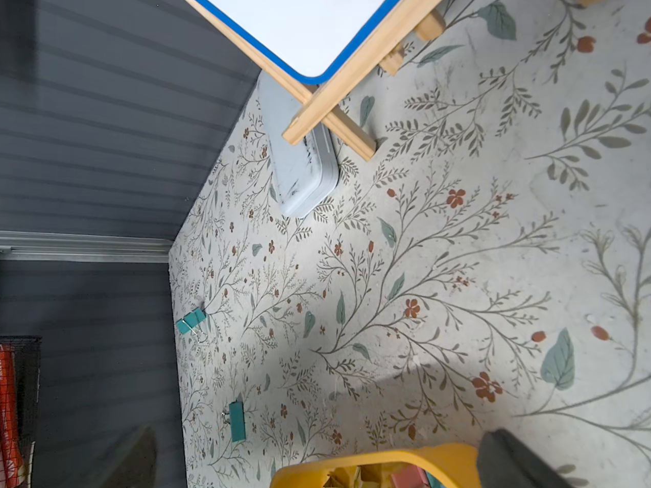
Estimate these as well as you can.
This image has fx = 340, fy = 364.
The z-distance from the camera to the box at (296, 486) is 33.5 cm.
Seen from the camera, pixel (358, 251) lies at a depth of 34.4 cm.
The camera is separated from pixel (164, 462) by 73.2 cm.
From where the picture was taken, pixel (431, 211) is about 27.9 cm away.
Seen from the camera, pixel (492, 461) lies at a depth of 8.9 cm.
